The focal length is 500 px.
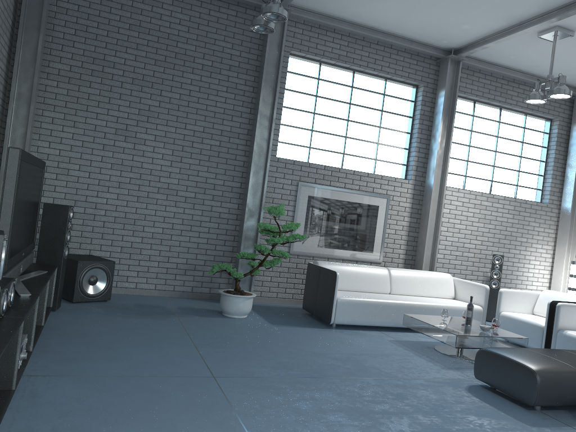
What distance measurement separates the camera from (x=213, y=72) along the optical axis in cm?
649

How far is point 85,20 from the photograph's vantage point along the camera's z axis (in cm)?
594

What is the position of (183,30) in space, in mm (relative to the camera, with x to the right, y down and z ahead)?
(-1326, -2363, 6340)

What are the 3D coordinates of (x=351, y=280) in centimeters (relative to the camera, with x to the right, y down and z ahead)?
(82, 83, 642)

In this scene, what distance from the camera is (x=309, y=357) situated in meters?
4.42

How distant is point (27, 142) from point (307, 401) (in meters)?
4.25

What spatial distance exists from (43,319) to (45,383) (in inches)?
38.9

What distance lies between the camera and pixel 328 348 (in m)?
4.82

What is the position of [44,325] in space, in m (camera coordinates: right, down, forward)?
(-1.94, 0.87, 3.97)

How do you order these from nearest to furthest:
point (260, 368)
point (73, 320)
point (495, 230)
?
1. point (260, 368)
2. point (73, 320)
3. point (495, 230)

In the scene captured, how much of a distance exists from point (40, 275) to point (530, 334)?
518 cm

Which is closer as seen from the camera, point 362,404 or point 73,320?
point 362,404

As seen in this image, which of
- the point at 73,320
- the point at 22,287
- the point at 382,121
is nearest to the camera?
the point at 22,287

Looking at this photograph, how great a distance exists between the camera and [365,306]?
5.84 m

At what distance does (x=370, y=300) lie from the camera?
232 inches

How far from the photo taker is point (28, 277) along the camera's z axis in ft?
12.3

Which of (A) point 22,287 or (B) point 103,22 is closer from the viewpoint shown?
(A) point 22,287

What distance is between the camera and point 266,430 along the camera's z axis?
2811 millimetres

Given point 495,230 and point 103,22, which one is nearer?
point 103,22

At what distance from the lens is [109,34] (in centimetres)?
604

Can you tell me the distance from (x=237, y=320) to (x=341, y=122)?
3414 mm

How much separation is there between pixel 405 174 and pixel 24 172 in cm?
575

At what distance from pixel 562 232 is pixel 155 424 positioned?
7.94 m
